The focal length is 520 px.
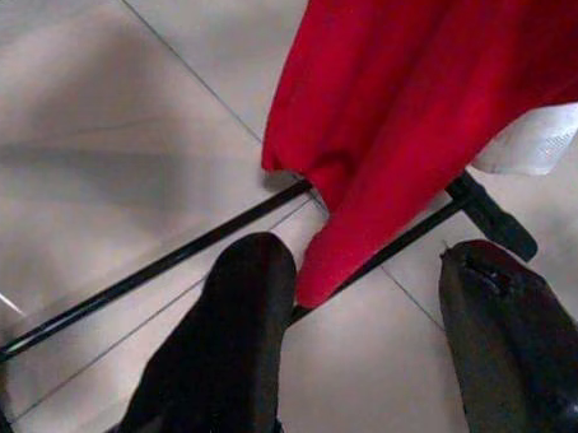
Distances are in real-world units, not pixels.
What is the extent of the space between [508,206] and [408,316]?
0.861ft

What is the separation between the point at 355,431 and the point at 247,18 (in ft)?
2.219

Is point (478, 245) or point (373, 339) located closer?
point (478, 245)

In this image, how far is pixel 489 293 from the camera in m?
0.077

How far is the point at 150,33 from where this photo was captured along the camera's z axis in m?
0.866

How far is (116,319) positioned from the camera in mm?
661

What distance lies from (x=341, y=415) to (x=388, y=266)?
21.4 centimetres

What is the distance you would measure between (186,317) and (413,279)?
2.231 feet

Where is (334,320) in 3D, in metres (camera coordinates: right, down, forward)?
(0.060, 0.138, 0.686)

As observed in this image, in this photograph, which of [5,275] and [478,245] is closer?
[478,245]

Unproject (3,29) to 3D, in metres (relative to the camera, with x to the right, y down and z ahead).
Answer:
(-0.442, -0.290, 0.846)

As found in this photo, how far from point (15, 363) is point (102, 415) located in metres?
0.118

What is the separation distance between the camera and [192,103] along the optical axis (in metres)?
0.822

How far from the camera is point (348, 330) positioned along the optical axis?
683 mm

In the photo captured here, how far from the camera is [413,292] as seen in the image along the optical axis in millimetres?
718

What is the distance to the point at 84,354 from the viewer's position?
640 mm

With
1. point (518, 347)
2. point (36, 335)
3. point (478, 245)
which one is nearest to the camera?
point (518, 347)

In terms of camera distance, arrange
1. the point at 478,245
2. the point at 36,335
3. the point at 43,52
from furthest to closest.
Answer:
the point at 43,52 > the point at 36,335 > the point at 478,245

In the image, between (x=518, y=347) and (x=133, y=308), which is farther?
(x=133, y=308)

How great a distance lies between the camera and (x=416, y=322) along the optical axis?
699 millimetres

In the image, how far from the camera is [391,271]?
72.5cm

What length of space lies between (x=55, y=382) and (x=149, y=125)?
38.1cm

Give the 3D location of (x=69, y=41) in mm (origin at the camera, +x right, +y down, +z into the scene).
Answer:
(-344, -275, 848)
